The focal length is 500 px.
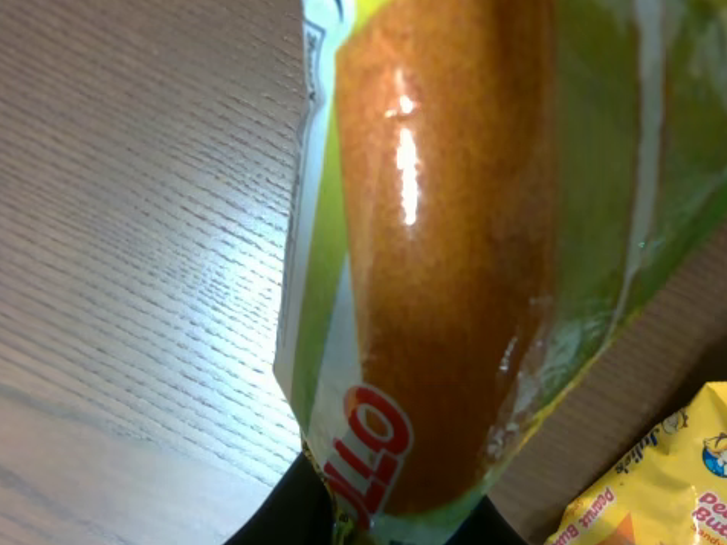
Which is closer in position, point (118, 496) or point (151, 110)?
point (151, 110)

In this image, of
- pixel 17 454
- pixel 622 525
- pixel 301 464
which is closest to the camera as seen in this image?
pixel 301 464

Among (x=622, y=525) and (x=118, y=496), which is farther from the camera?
(x=118, y=496)

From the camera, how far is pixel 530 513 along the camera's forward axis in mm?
204

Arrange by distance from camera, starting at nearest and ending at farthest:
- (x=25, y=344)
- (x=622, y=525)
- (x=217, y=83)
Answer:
1. (x=217, y=83)
2. (x=622, y=525)
3. (x=25, y=344)

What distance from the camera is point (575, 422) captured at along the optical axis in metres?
0.187

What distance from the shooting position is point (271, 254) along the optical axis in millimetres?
176

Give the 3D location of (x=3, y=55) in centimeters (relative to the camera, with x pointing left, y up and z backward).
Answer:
(11.6, 7.0, -16.2)

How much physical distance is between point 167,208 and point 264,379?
0.241 feet

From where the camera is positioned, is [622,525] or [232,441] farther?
[232,441]

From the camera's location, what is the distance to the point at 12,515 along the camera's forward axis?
0.777ft

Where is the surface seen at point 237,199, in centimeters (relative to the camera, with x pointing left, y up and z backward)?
(4.3, 2.5, -17.0)

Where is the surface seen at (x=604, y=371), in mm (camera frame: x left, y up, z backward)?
(-88, -36, -178)

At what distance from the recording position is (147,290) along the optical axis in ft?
0.612

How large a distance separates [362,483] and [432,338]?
0.023 m

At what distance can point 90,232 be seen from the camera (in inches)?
7.11

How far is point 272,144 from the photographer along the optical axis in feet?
0.534

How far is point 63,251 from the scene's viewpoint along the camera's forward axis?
18.5cm

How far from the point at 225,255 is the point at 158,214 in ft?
0.089

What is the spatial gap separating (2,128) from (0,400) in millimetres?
116

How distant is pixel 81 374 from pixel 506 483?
17.8cm

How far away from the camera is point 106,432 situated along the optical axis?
0.698 feet

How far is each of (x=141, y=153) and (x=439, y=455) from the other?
0.151m
